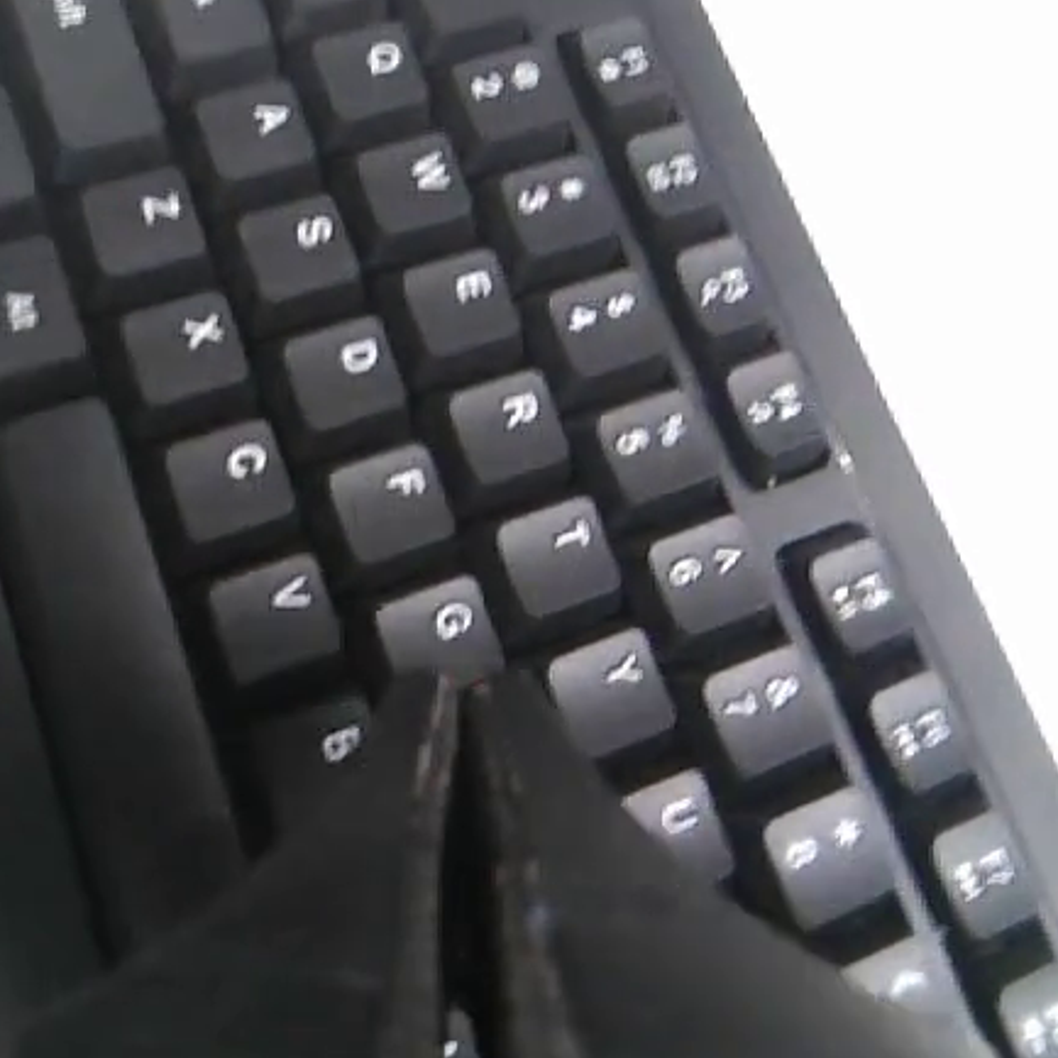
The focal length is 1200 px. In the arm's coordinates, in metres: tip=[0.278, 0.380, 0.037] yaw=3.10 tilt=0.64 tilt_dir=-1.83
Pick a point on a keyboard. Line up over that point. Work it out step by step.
Keyboard: pixel (289, 326)
Where the gripper would land: (414, 820)
Offset right in the image: about -0.018 m
Offset up in the image: about 0.064 m
Image right, in the arm's axes = (cos(yaw), sin(yaw)) = (cos(3.10), sin(3.10)) = (-0.999, 0.042)
Image up, in the arm's axes = (-sin(yaw), cos(yaw)) = (-0.042, -0.999)
Move = offset right * image right + offset up * image up = -0.018 * (-0.999, 0.042) + 0.064 * (-0.042, -0.999) = (0.015, -0.065) m
Target = tip + move = (0.278, 0.380) + (0.015, -0.065) = (0.293, 0.315) m
Distance to move = sqrt(0.015^2 + (-0.065)^2) = 0.067 m
Lined up already (within 0.02 m)? 0.067 >= 0.02, so no
